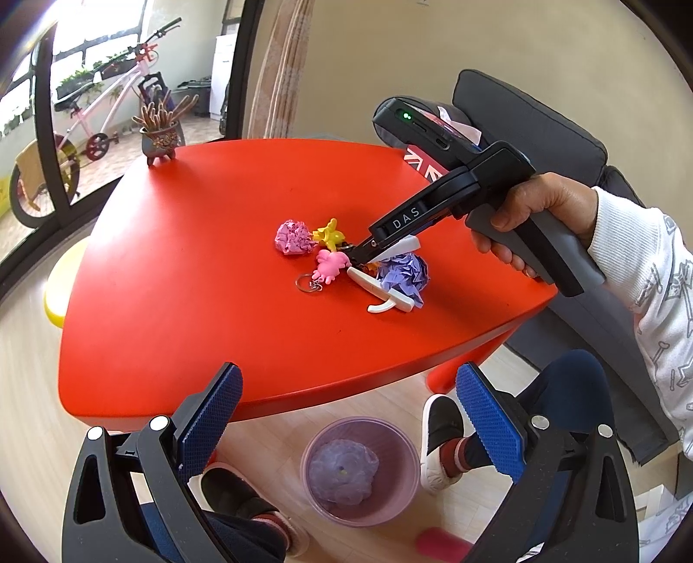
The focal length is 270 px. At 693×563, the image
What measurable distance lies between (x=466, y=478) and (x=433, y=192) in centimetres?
75.1

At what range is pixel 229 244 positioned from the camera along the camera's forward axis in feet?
0.892

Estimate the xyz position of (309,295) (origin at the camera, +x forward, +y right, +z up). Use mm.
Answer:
(254, -39, -2)

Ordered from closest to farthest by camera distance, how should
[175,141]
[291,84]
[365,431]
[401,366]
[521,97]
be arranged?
[401,366] < [175,141] < [365,431] < [521,97] < [291,84]

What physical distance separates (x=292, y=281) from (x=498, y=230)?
0.627 feet

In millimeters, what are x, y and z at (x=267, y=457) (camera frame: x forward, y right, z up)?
(515, -193, -384)

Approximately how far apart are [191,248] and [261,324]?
0.129 m

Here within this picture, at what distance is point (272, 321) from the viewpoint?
8.87 inches

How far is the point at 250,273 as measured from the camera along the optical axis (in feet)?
0.831

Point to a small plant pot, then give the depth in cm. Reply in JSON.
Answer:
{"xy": [159, 132], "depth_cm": 30.5}

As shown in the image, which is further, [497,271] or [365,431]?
[365,431]

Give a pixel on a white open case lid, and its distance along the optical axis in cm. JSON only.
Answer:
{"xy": [381, 294], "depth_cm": 25.9}

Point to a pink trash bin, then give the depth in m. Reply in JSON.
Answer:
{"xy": [359, 469], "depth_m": 0.508}

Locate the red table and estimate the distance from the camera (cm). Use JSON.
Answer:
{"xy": [181, 260], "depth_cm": 24.1}

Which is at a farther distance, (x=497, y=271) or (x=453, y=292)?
(x=497, y=271)

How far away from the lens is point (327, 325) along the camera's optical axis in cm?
23.7

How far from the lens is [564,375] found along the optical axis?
0.278m

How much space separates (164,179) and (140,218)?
0.357 feet

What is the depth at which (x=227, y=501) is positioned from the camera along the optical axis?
14.94 inches

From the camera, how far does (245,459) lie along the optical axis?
1.633ft

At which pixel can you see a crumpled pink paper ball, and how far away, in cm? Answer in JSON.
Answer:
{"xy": [292, 237], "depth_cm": 26.0}

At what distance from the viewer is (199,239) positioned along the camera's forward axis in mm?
265

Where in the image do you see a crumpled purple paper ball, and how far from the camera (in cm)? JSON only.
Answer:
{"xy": [404, 273], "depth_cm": 24.7}
